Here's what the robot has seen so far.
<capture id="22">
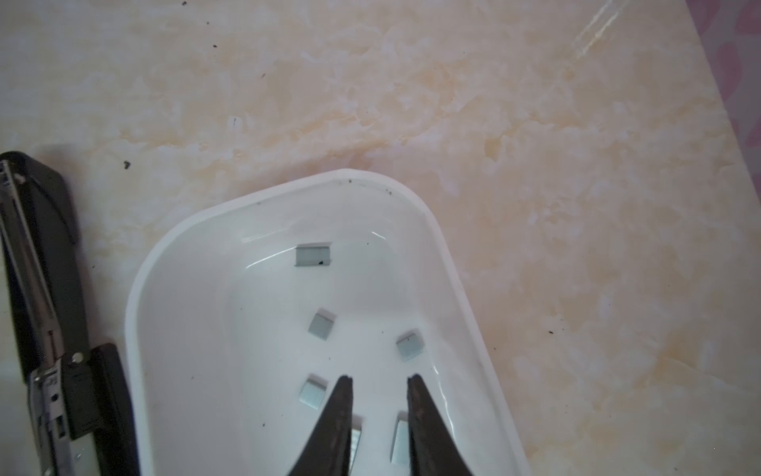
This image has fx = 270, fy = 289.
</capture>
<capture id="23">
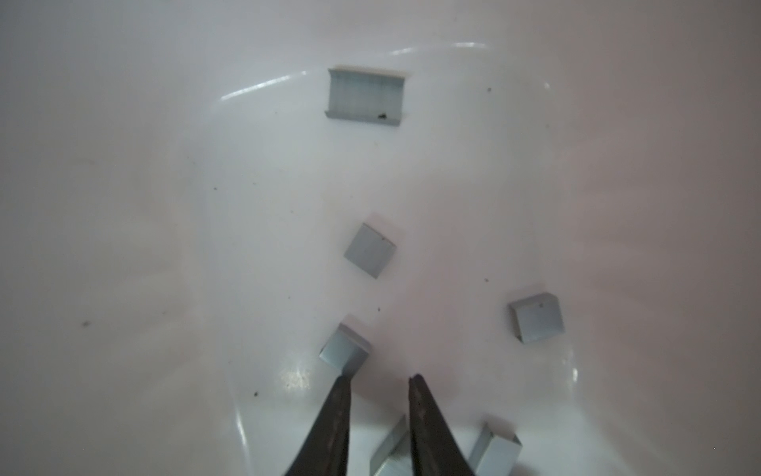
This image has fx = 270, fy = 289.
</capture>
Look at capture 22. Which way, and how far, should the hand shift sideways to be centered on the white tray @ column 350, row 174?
14 mm left.
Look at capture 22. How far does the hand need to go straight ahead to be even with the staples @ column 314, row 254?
111 mm.
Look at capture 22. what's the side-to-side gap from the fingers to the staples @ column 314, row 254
46 mm left.
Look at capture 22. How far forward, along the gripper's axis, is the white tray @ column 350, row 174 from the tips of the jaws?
87 mm.
